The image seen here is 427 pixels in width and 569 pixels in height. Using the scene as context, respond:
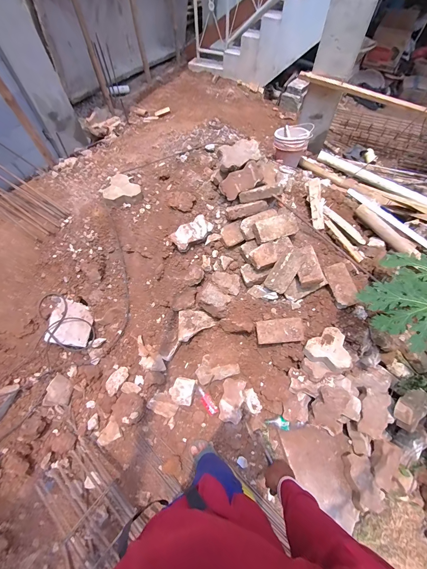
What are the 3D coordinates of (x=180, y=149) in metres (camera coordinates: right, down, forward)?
(-0.189, -0.774, 1.454)

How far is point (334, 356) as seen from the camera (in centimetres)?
114.3

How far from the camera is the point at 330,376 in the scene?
3.923 ft

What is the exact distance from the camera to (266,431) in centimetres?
129.3

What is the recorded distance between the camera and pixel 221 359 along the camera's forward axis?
1287 millimetres

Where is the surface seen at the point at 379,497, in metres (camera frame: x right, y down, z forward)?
(0.733, 0.940, 1.118)

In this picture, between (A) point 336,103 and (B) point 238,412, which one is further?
(A) point 336,103

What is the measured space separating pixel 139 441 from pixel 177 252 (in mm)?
970

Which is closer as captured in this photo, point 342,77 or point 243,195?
point 243,195

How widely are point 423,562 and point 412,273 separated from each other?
1207 millimetres

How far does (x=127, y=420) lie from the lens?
47.58 inches

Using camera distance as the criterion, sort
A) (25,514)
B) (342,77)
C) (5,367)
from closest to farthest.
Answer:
(25,514)
(5,367)
(342,77)

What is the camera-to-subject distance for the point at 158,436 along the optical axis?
1.274 meters

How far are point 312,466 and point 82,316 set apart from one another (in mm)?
1383

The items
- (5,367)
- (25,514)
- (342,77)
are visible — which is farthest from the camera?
(342,77)

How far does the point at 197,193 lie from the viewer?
4.383ft

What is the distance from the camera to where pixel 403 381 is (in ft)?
3.939

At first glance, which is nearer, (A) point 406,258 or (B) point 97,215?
(A) point 406,258

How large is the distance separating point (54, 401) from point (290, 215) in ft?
4.907

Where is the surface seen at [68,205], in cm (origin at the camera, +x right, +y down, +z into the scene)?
(-81.4, -44.5, 141.9)

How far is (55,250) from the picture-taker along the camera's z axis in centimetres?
136.3

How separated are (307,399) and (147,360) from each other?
2.716ft

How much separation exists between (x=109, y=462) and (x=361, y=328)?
135.7 cm
